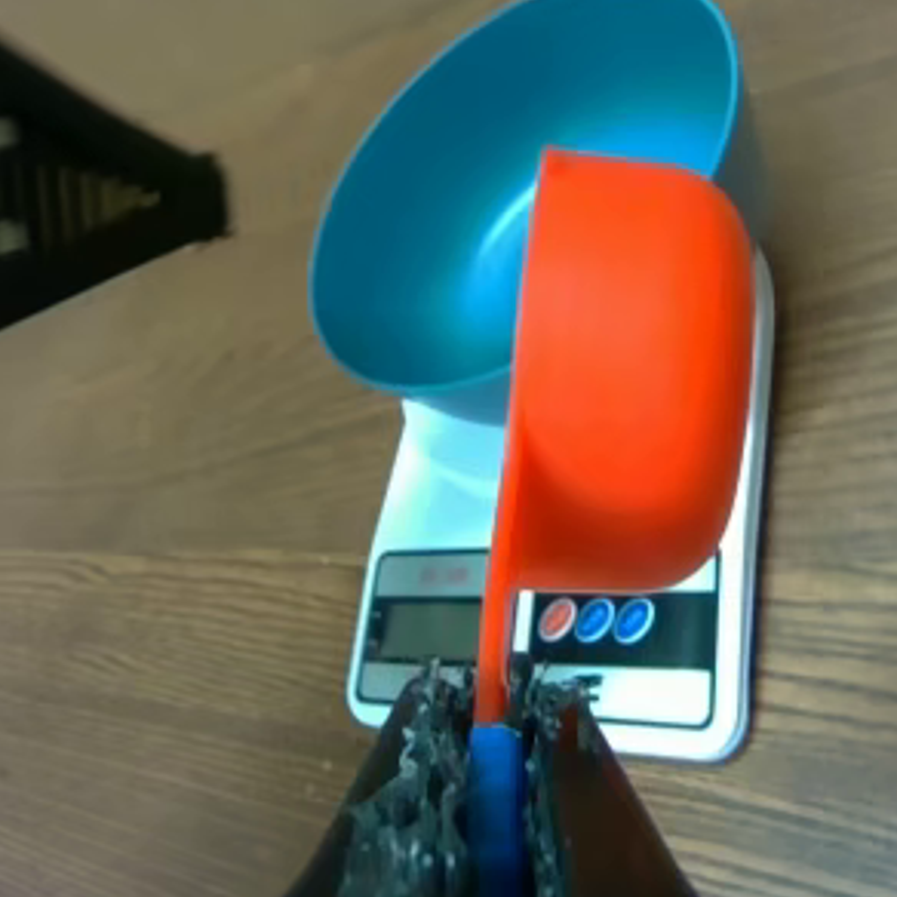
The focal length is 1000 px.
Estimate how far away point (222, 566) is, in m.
0.468
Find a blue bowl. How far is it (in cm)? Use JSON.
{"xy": [594, 69], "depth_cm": 35.6}
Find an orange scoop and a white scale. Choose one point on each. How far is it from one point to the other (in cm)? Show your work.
Orange scoop: pixel (634, 321), depth ≈ 11.5 cm
White scale: pixel (661, 646), depth ≈ 30.4 cm
Gap in the image plane ≈ 9.5 cm
Depth gap = 30.4 − 11.5 = 18.9 cm
Distance = √(gap in the image plane² + depth gap²) = √(9.5² + 18.9²) = 21.2 cm
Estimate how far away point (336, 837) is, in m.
0.064
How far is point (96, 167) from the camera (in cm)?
21.4
